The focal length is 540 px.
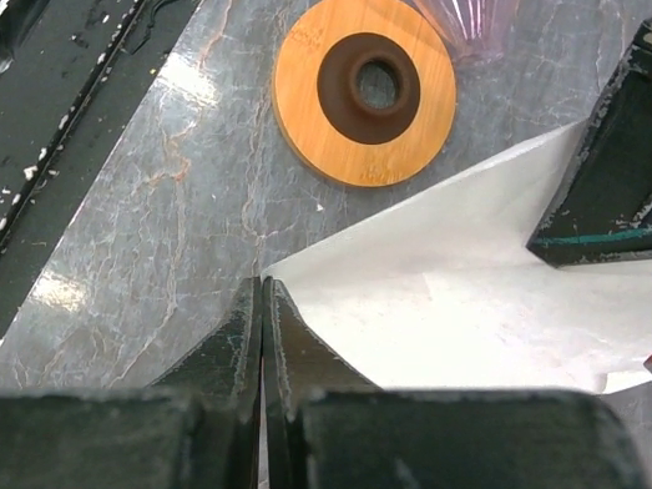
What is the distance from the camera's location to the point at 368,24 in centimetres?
33.1

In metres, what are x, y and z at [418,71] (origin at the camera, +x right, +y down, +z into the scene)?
(0.057, -0.109, 0.342)

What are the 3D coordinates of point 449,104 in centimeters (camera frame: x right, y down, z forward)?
(7.8, -9.0, 35.3)

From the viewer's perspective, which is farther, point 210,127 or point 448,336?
point 210,127

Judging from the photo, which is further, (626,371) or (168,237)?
(168,237)

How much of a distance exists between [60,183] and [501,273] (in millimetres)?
231

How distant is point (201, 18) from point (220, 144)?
0.075 meters

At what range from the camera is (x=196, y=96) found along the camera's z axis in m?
0.307

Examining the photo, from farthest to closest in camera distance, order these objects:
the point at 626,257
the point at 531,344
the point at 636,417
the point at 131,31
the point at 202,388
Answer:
1. the point at 636,417
2. the point at 131,31
3. the point at 531,344
4. the point at 626,257
5. the point at 202,388

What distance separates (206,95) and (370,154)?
0.347ft

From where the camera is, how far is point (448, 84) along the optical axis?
1.153 ft

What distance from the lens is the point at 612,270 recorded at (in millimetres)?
194

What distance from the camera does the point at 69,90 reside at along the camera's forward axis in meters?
0.282

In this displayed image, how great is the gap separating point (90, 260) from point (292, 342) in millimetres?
231

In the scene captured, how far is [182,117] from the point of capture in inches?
12.02

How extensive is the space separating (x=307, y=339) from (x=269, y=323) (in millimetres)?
12

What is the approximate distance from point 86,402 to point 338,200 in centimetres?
31.1

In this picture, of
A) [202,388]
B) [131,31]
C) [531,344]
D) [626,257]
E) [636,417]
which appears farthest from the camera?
[636,417]

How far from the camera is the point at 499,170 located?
17.8 cm

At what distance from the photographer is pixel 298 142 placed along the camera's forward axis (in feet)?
1.047

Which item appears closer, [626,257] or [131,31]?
[626,257]

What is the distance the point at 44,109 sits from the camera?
0.909ft

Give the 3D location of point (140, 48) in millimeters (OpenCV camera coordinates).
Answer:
(-107, -113, 296)
